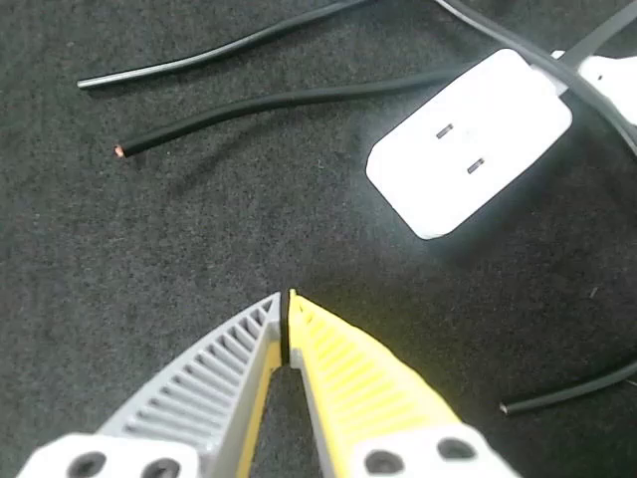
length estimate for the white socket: 5.5 centimetres.
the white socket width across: 2.9 centimetres.
